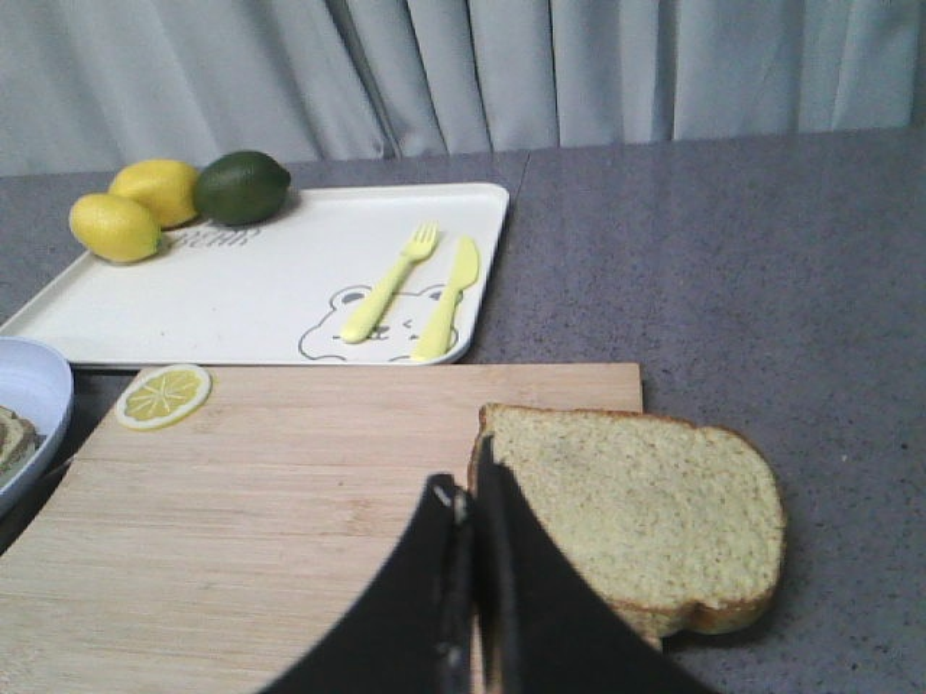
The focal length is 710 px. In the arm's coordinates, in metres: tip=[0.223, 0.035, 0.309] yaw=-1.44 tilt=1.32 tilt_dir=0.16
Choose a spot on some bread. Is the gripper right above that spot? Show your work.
Bread: at (660, 506)
Where the gripper would land: below the picture
Error right in the picture ≈ 0.061 m
Error up in the picture ≈ 0.139 m
Picture right, in the arm's axes = (cos(yaw), sin(yaw)) = (cos(-1.44), sin(-1.44)) = (0.130, -0.991)
Picture up, in the arm's axes = (-sin(yaw), cos(yaw)) = (0.991, 0.130)
Move = error right × picture right + error up × picture up = 0.061 × (0.130, -0.991) + 0.139 × (0.991, 0.130) = (0.146, -0.042) m
New position = tip + move = (0.223, 0.035) + (0.146, -0.042) = (0.369, -0.007) m
Length of the move = √(0.146² + (-0.042)²) = 0.152 m
Lined up (within 0.02 m)? 0.152 ≥ 0.02, so no
